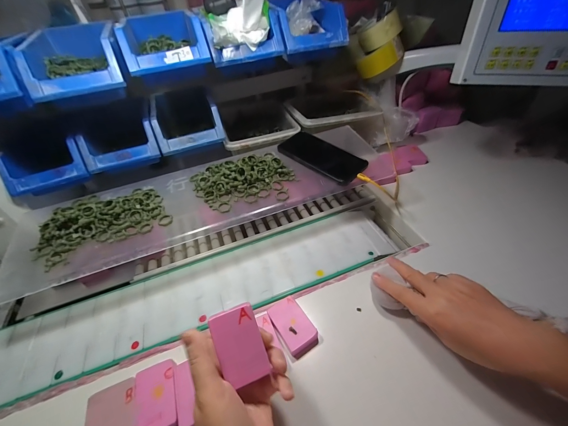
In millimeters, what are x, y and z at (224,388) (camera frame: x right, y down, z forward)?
(-50, 147, 213)

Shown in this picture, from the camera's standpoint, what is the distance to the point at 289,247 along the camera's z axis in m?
0.457

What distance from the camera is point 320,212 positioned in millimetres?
517

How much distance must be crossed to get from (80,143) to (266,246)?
14.43 inches

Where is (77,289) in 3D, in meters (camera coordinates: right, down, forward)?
(-0.358, 0.132, 0.441)

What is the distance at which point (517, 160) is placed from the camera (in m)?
0.607

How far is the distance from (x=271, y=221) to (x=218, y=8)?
1.220ft

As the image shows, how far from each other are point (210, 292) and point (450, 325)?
32.1cm

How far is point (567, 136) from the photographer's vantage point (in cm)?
70.6

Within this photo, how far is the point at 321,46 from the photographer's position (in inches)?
17.65

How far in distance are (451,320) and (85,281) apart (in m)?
0.557

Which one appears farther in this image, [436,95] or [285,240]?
[436,95]

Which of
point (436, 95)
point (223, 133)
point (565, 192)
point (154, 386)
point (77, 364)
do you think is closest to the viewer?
point (154, 386)

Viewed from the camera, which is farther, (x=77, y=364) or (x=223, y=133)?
(x=223, y=133)

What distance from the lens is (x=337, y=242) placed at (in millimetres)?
450

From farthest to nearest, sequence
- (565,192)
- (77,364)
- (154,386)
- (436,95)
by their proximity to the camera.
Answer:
(436,95), (565,192), (77,364), (154,386)

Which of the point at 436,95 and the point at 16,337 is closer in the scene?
the point at 16,337

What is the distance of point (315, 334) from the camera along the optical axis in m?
0.340

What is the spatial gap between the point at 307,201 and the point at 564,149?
86.8cm

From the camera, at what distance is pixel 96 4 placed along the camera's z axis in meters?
0.596

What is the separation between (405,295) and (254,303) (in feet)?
0.685

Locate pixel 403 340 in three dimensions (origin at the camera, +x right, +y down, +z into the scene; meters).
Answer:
(0.159, 0.170, 0.340)

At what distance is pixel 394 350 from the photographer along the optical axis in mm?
333
